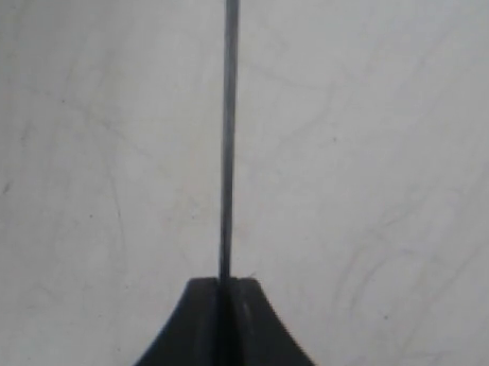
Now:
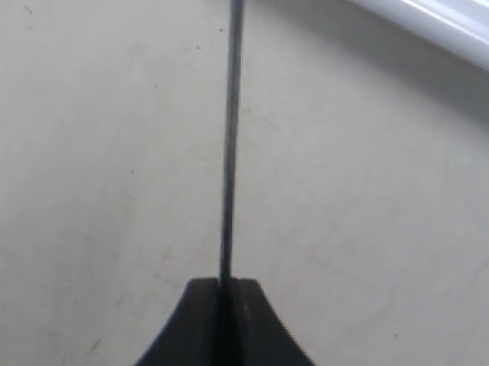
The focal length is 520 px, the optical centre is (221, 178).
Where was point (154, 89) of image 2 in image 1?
out of view
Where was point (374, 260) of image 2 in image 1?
[309, 55]
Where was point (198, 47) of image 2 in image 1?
out of view
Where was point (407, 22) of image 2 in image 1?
out of view
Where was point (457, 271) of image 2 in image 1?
[402, 56]
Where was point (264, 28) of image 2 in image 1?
out of view
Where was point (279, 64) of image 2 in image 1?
out of view
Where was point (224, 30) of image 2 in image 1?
out of view
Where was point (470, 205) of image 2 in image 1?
out of view
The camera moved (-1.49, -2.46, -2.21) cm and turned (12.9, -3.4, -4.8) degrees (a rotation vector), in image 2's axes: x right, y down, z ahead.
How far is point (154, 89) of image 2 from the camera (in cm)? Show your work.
In image 1: out of view, so can't triangulate
Depth by eye: about 17.6 cm
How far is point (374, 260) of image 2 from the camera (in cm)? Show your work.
In image 1: (309, 55)
Lens distortion: small
With the camera's turn undone = (309, 55) rotated by (-12.9, 3.4, 4.8) degrees = (344, 182)
Disparity in y = 182 - 260 = -78 px
Pixels from centre = 182 - 178 = 4 px
Depth = (focal length * move down - pixels from centre * move ahead) / disparity = (520 * (-2.46) - 4 * (-2.21)) / (-78) = (-1279.2 - (-8.84)) / (-78) = -1270.36 / (-78) = 16.3 cm
